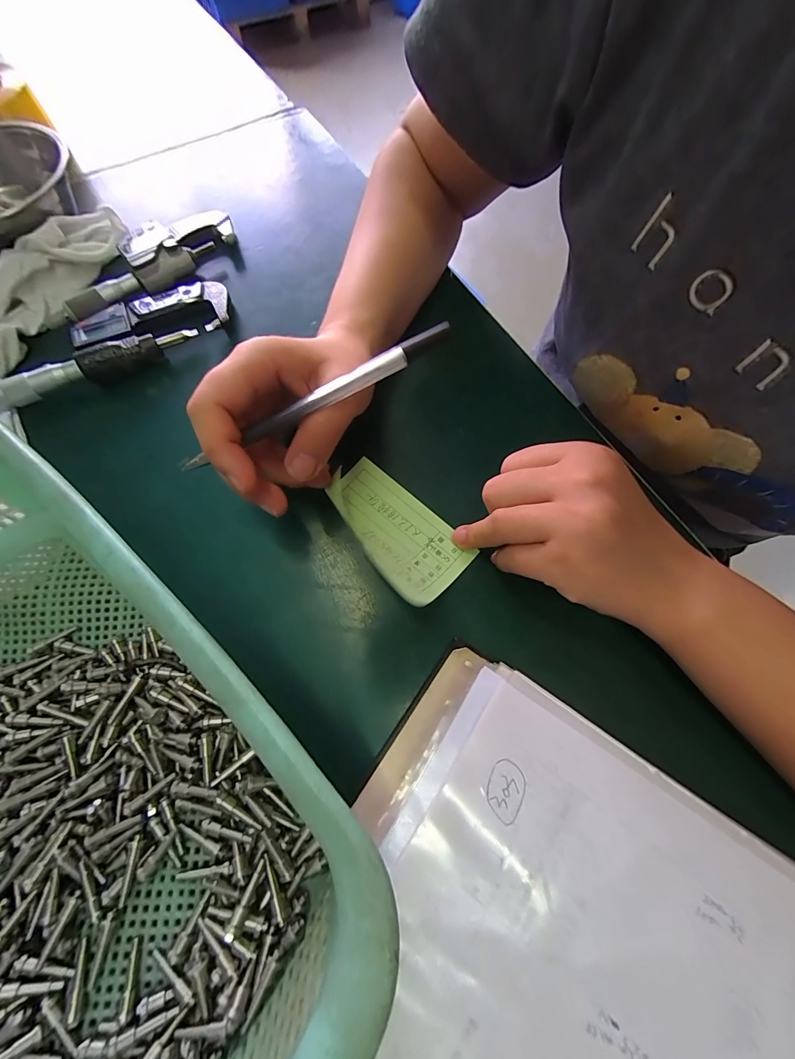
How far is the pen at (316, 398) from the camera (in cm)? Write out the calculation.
Opposite edges: (190, 469), (449, 332)
True size across the view ≈ 14.1 cm
Apparent size = √((449 - 190)² + (469 - 332)²) = 293 px
Focal length ≈ 380 px
Depth = focal length × true size / apparent size = 380 × 14.1 / 293 = 18.3 cm
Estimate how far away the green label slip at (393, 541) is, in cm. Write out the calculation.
Opposite edges: (334, 475), (453, 582)
True size across the view ≈ 9.4 cm
Apparent size = √((453 - 334)² + (582 - 475)²) = 160 px
Depth = focal length × true size / apparent size = 380 × 9.4 / 160 = 22.3 cm
